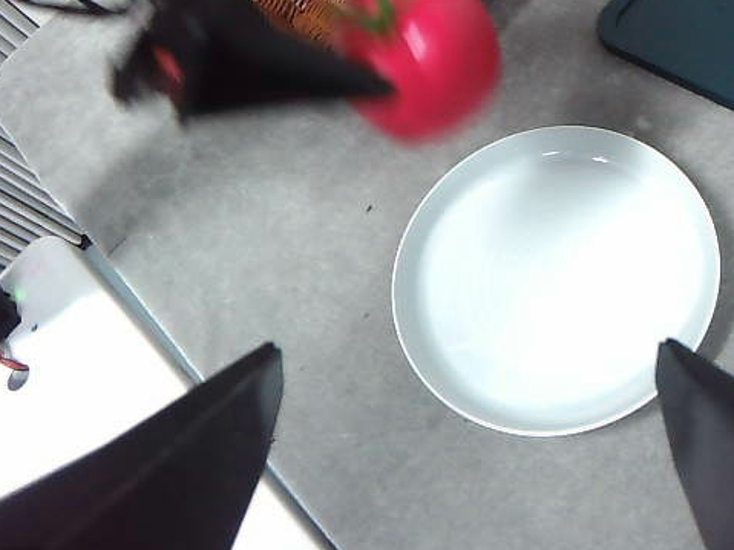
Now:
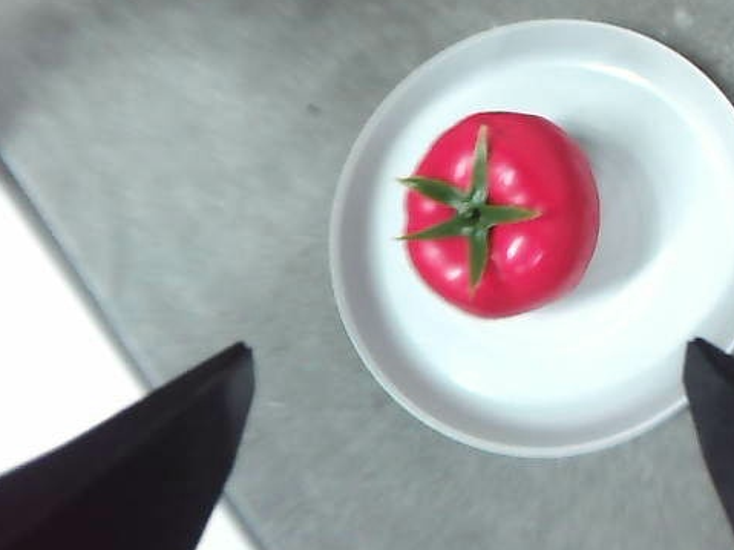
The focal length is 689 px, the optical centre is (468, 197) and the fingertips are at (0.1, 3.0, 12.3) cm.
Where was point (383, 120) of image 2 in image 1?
[427, 208]
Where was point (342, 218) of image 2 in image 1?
[399, 282]
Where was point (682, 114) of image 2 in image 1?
[648, 184]
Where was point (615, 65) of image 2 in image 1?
[593, 154]
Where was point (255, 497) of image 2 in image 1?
[331, 512]
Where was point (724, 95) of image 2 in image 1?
[678, 169]
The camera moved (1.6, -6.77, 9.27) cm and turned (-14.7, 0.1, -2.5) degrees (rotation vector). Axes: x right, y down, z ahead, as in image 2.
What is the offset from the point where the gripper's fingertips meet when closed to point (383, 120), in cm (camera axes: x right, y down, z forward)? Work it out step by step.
In image 1: (427, 208)
Lens distortion: small
Corrected for the turn = (427, 208) rotated by (14.7, -0.1, 2.5) degrees = (428, 26)
Shift in y = 26 - 120 = -94 px
Pixels from centre = 26 - 197 = -171 px
Depth = (focal length * move down - pixels from centre * move ahead) / shift = (689 * (-6.77) - (-171) * 9.27) / (-94) = (-4664.53 - (-1585.17)) / (-94) = -3079.36 / (-94) = 32.8 cm
Right of the camera = (x - centre x) * depth / focal length = (383 - 468) * 32.8 / 689 = -4.0 cm
Down from the camera = (y - centre y) * depth / focal length = (120 - 197) * 32.8 / 689 = -3.7 cm
Offset = (right, down, depth) - fingertips = (-4.0, -3.7, 32.8) - (0.1, 3.0, 12.3) = (-4.1, -6.7, 20.5) cm
Would closing now pinch that exact spot? no
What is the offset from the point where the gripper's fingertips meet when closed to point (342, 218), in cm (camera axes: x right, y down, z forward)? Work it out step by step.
In image 1: (399, 282)
Lens distortion: small
Corrected for the turn = (399, 282) rotated by (14.7, -0.1, 2.5) degrees = (398, 101)
Shift in y = 101 - 218 = -117 px
Pixels from centre = 101 - 197 = -96 px
Depth = (focal length * move down - pixels from centre * move ahead) / shift = (689 * (-6.77) - (-96) * 9.27) / (-117) = (-4664.53 - (-889.92)) / (-117) = -3774.61 / (-117) = 32.3 cm
Right of the camera = (x - centre x) * depth / focal length = (342 - 468) * 32.3 / 689 = -5.9 cm
Down from the camera = (y - centre y) * depth / focal length = (218 - 197) * 32.3 / 689 = 1.0 cm
Offset = (right, down, depth) - fingertips = (-5.9, 1.0, 32.3) - (0.1, 3.0, 12.3) = (-6.0, -2.0, 20.0) cm
Would closing now pinch that exact spot? no
